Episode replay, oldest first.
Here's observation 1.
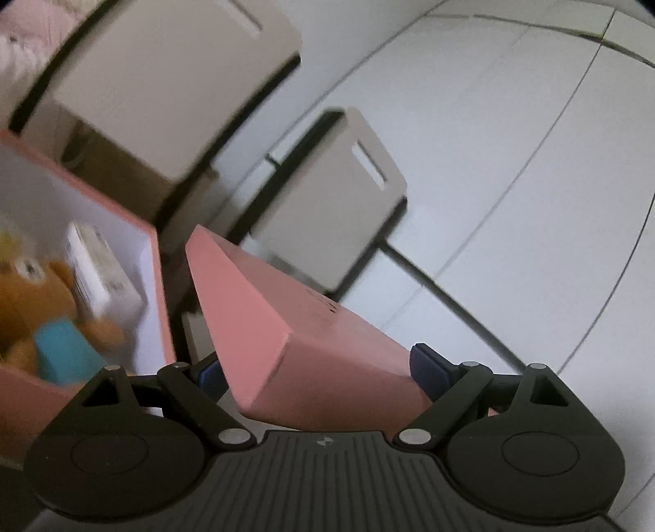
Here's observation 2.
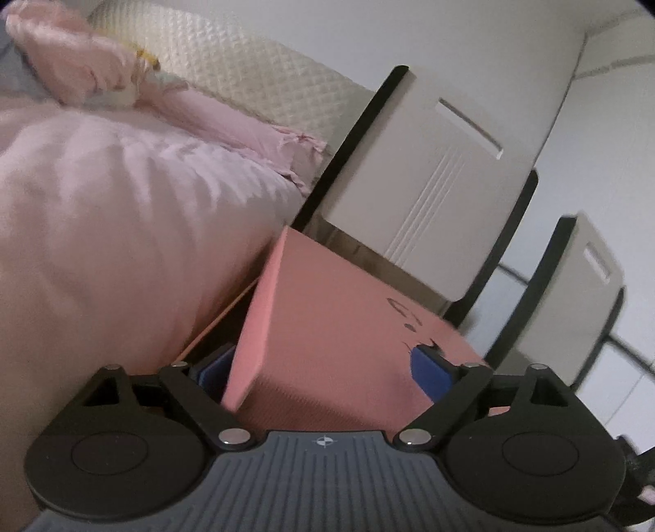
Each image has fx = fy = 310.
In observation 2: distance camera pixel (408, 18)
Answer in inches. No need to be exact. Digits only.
41

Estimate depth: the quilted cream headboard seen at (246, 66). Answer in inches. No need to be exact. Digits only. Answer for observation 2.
41

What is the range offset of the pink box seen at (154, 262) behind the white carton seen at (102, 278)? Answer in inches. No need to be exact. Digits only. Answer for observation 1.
3

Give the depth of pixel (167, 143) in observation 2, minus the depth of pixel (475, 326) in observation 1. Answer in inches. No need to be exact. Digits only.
-8

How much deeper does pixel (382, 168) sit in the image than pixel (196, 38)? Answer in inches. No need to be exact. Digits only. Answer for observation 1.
13

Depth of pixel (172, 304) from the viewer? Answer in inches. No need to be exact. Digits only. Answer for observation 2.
6

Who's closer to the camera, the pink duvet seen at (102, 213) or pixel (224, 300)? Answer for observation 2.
pink duvet seen at (102, 213)

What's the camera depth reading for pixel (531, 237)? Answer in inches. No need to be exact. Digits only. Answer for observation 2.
42

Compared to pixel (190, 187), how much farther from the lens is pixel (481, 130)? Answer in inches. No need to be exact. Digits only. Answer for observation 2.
9

